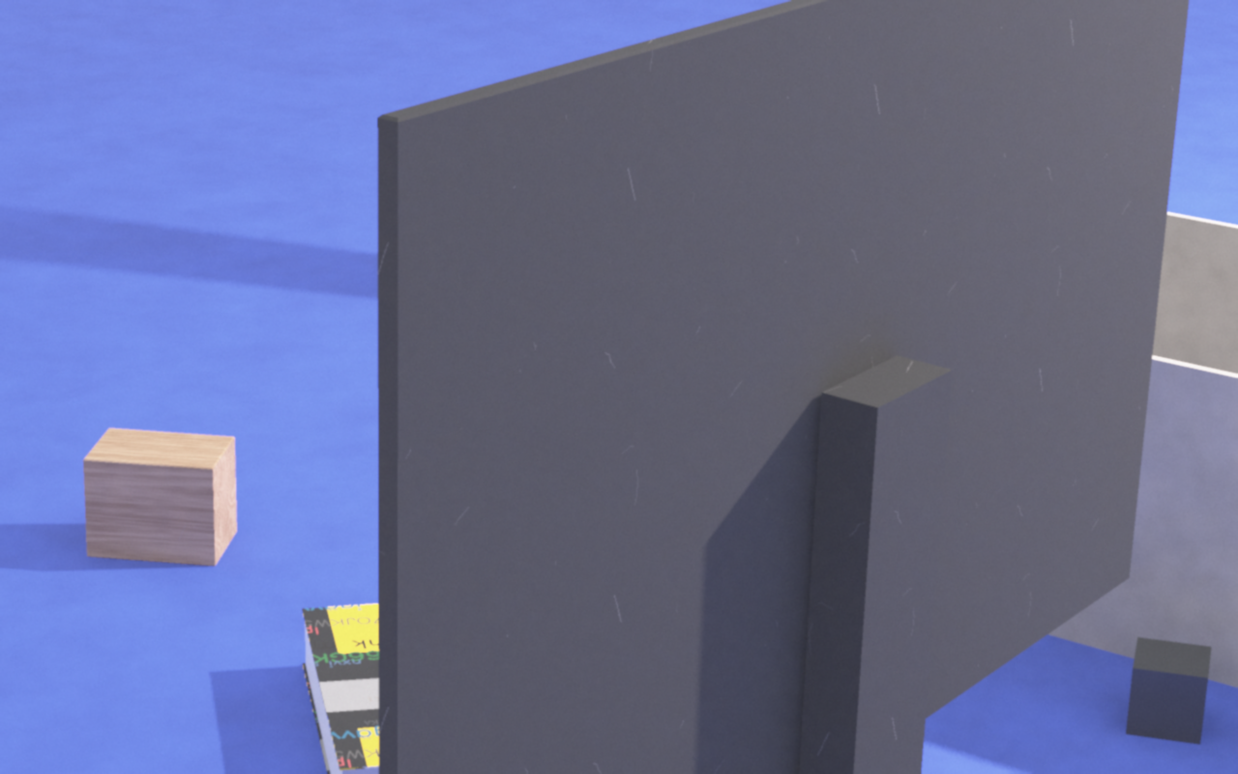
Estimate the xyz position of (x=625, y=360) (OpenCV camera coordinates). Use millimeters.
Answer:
(2, -9, 911)

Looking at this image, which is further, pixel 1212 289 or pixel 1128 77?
pixel 1212 289

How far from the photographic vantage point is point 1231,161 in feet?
7.932

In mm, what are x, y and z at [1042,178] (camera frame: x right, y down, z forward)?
(177, -87, 1132)

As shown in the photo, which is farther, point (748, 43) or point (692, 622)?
point (692, 622)

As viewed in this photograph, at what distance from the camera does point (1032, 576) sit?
121.6cm

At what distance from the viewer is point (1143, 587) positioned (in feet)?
4.720

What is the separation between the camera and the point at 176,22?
2810 mm

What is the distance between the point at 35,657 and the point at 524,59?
1.385 meters

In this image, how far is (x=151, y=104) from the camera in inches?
98.22

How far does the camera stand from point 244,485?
164.5 cm

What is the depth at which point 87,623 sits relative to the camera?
1.457m

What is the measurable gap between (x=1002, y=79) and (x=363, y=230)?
111.9cm

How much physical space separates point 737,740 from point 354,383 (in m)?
0.826

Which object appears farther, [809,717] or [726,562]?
[809,717]

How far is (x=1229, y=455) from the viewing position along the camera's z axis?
54.72 inches

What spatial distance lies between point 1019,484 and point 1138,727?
24.2 centimetres

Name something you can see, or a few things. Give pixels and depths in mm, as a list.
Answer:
- block (1168, 690): 1357 mm
